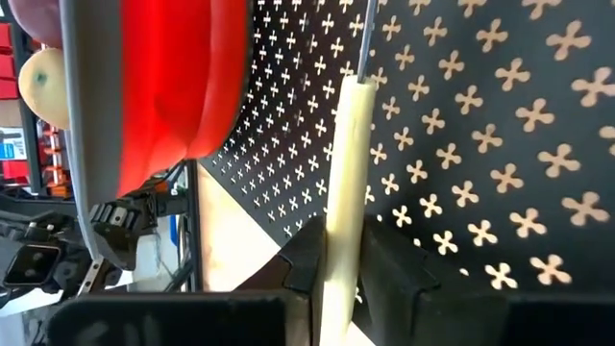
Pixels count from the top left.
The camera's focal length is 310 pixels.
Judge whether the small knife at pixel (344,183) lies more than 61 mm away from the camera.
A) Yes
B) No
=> A)
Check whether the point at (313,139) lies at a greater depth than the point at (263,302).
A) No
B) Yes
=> B)
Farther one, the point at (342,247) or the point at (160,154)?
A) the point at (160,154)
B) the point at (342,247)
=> A)
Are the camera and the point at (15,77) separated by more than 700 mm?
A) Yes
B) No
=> A)
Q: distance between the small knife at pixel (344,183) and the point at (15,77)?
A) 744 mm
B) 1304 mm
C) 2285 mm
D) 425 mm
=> C)
